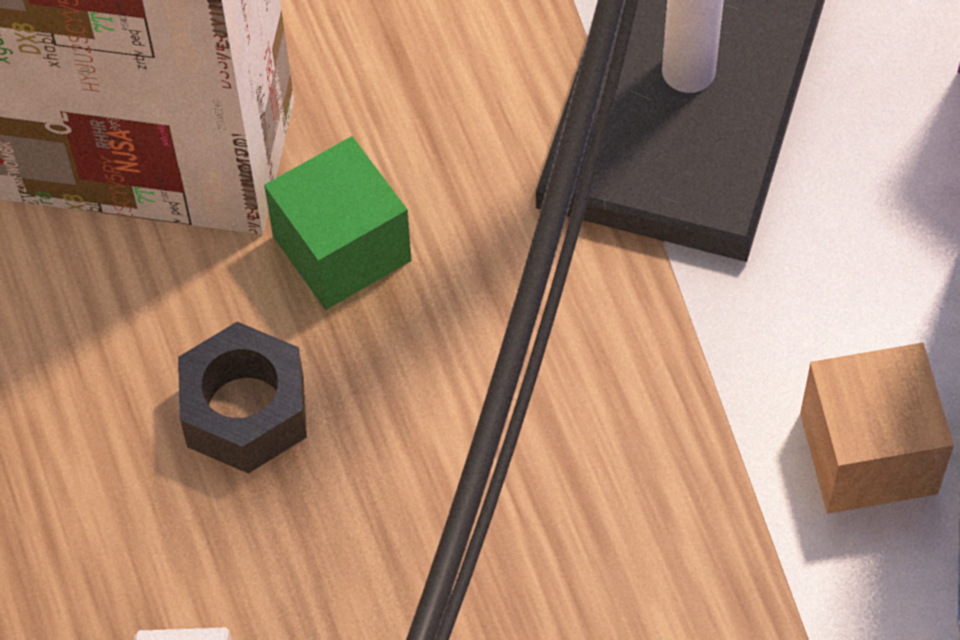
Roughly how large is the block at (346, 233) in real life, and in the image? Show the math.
Real size: about 4.6 cm
Opposite edges: (305, 162), (374, 281)
Size in the image = sqrt((374 - 305)^2 + (281 - 162)^2) = 138 px
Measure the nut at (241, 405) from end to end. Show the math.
Real size: about 4.8 cm
Opposite edges: (237, 321), (245, 472)
Size in the image = sqrt((245 - 237)^2 + (472 - 321)^2) = 151 px
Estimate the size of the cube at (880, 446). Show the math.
Real size: about 5.0 cm
Opposite edges: (863, 352), (890, 502)
Size in the image = sqrt((890 - 863)^2 + (502 - 352)^2) = 152 px
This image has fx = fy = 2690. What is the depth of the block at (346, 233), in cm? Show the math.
Distance from the camera = focal length * real size / size in the image = 2690 * 4.6 / 138 = 89.7 cm
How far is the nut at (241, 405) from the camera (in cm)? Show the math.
Distance from the camera = focal length * real size / size in the image = 2690 * 4.8 / 151 = 85.5 cm
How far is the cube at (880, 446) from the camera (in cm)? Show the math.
Distance from the camera = focal length * real size / size in the image = 2690 * 5.0 / 152 = 88.5 cm
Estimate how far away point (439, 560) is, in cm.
64.5
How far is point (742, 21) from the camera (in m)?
0.913
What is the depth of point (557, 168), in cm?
67.1
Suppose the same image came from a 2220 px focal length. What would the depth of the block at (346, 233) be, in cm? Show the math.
Distance from the camera = focal length * real size / size in the image = 2220 * 4.6 / 138 = 74.0 cm
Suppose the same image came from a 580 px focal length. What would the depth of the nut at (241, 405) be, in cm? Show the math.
Distance from the camera = focal length * real size / size in the image = 580 * 4.8 / 151 = 18.4 cm
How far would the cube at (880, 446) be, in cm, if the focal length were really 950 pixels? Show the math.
Distance from the camera = focal length * real size / size in the image = 950 * 5.0 / 152 = 31.2 cm
